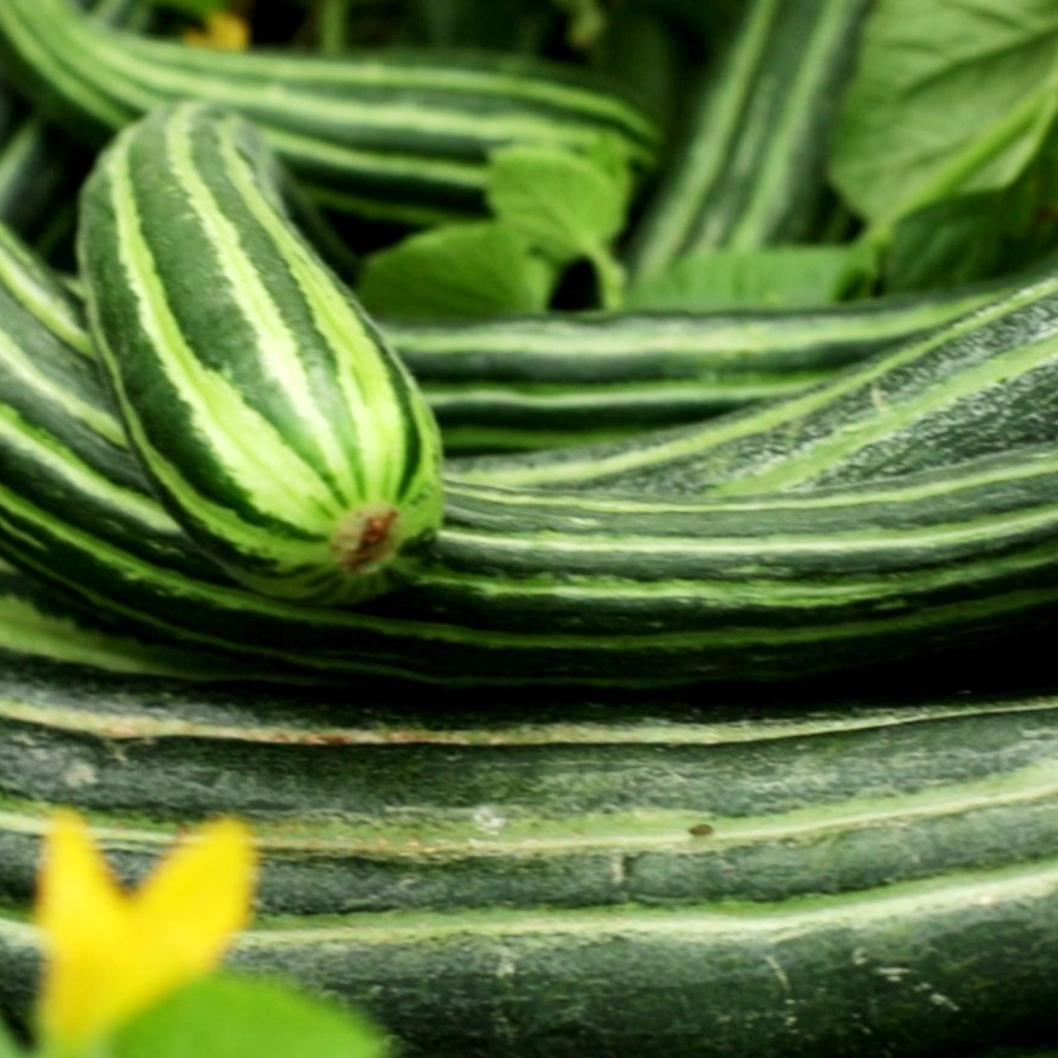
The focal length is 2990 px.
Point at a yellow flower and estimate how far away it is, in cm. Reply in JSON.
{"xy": [133, 924], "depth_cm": 43.8}
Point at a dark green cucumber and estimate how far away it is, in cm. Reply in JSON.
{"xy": [253, 369], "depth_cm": 60.1}
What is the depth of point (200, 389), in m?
0.606
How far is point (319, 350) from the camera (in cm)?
60.5
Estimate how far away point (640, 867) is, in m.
0.615
